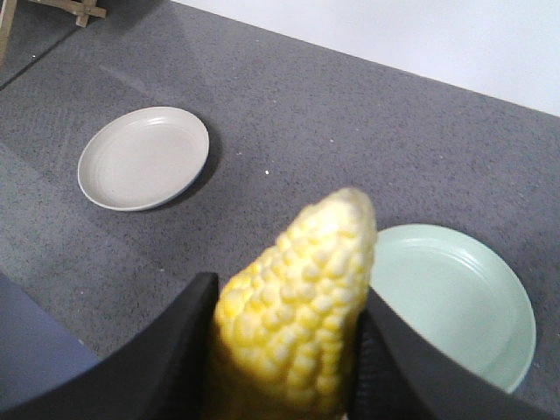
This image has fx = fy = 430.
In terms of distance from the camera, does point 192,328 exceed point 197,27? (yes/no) No.
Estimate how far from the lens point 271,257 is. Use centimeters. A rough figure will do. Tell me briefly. Maybe 10 cm.
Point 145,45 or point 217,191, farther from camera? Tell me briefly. It's point 145,45.
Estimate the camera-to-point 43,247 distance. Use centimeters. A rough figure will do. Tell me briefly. Somewhere near 60 cm.
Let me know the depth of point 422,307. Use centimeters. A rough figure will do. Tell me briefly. Approximately 46 cm.
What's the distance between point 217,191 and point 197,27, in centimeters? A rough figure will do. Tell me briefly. Best guess: 42 cm.
